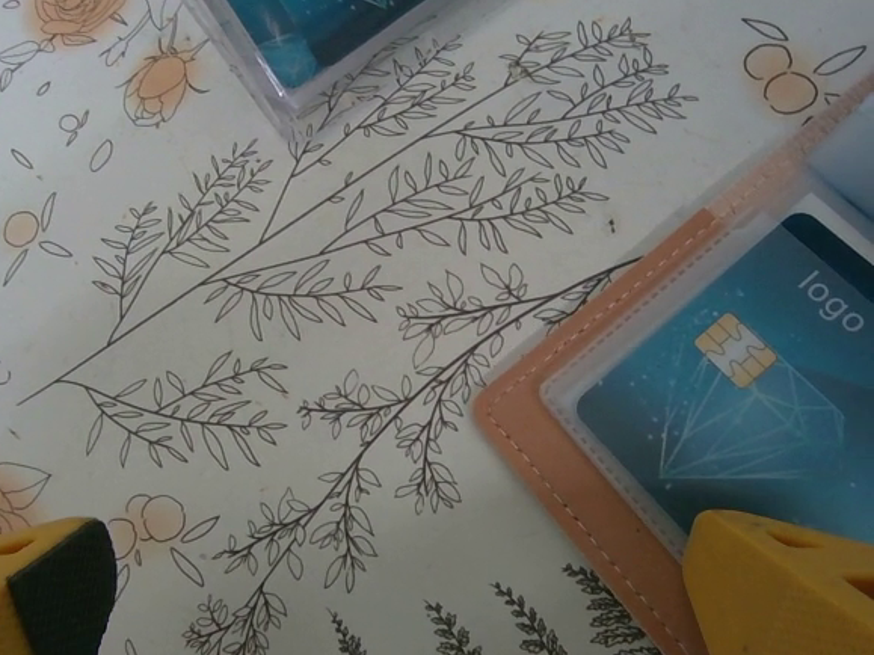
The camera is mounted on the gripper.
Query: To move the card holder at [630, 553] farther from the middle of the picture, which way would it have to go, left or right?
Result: right
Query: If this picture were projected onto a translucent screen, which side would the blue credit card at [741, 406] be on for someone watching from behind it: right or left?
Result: left
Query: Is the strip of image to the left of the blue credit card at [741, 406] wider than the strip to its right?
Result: yes
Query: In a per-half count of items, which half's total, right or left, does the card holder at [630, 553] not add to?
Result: left
